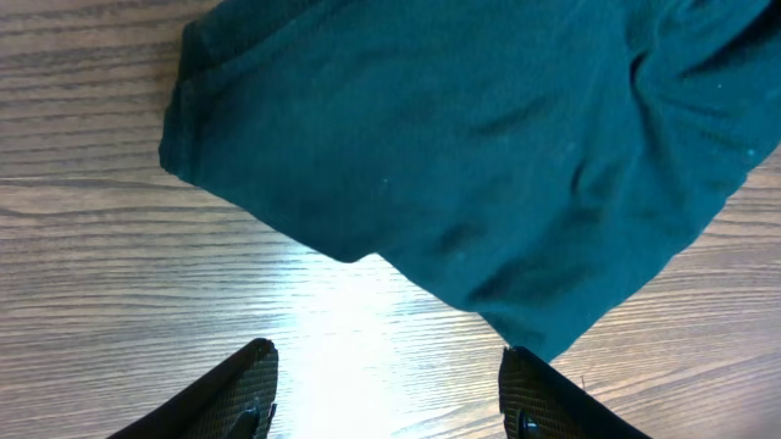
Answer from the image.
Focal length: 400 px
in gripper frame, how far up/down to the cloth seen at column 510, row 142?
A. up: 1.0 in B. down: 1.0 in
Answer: A.
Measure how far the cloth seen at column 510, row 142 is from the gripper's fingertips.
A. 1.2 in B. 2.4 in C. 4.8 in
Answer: C.
